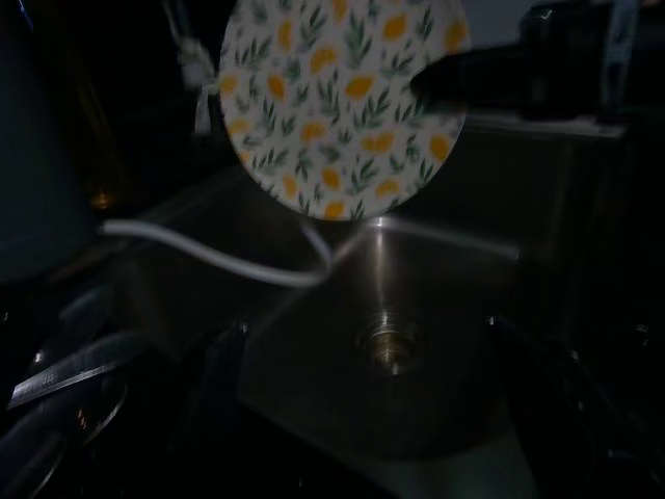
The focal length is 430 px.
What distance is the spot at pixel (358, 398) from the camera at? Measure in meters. The camera is 0.434 m from the spot at pixel (358, 398).
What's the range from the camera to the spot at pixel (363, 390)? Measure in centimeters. The camera is 44.2 cm from the spot at pixel (363, 390).
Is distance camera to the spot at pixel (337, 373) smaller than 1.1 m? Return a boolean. true
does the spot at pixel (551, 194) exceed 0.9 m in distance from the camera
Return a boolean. false
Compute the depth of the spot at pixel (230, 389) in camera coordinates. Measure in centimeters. 9.6 cm or so.
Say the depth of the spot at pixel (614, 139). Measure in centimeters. That's 46.1 cm.
